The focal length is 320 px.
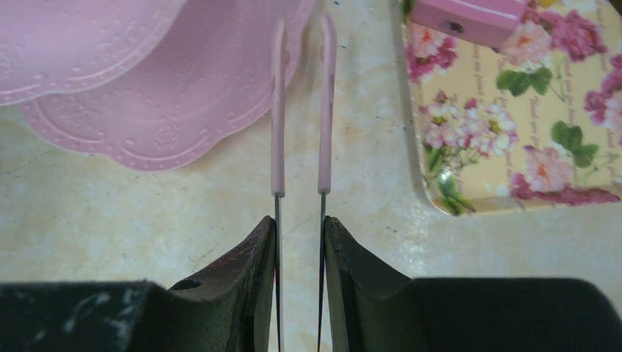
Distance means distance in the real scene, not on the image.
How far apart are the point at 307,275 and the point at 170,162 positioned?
0.13 metres

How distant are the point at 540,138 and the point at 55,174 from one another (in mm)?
380

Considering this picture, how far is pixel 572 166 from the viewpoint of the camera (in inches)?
8.61

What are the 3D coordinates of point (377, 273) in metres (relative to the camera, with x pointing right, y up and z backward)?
(0.017, -0.025, -0.081)

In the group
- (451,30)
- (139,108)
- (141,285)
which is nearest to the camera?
(141,285)

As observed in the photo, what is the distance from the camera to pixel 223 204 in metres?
0.25

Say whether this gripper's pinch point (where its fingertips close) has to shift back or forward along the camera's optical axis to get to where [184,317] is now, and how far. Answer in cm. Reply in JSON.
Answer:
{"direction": "back", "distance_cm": 10.5}

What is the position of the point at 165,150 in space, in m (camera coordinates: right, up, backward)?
(-0.110, 0.021, -0.239)

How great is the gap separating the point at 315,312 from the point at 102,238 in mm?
184

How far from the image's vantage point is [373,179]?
9.31 inches

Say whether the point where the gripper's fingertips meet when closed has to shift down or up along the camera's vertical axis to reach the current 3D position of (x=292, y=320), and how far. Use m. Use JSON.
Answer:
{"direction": "down", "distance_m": 0.089}

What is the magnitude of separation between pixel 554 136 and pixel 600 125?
30 mm

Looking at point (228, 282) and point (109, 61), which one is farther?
point (109, 61)

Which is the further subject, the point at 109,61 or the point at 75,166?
the point at 75,166

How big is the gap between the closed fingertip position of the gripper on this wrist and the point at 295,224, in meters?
0.10

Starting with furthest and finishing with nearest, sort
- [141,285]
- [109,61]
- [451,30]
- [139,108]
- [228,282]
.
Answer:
[139,108], [451,30], [109,61], [228,282], [141,285]

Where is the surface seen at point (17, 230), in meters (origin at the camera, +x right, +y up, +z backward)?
(-0.249, -0.045, -0.267)

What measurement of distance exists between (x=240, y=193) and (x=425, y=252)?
0.14m

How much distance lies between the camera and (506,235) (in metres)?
0.23

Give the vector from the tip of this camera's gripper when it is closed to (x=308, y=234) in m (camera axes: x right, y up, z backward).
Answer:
(0.002, -0.022, -0.092)

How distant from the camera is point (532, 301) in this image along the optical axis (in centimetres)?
3.3

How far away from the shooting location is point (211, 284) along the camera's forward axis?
73 mm

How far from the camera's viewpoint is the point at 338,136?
240 millimetres

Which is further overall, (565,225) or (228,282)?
(565,225)

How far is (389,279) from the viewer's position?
0.251 ft

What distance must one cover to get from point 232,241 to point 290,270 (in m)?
0.05

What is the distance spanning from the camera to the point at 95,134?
0.25 metres
